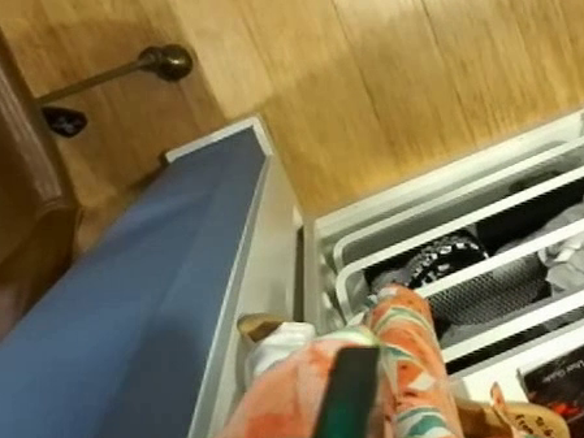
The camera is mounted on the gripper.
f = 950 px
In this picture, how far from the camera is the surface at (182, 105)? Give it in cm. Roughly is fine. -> about 165 cm
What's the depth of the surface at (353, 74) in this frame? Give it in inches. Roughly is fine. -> about 64 in
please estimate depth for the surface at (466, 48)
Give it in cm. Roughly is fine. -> about 162 cm
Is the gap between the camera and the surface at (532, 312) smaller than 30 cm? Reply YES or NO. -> NO
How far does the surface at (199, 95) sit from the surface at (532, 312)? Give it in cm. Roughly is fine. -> about 95 cm
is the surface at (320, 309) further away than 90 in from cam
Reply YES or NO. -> NO
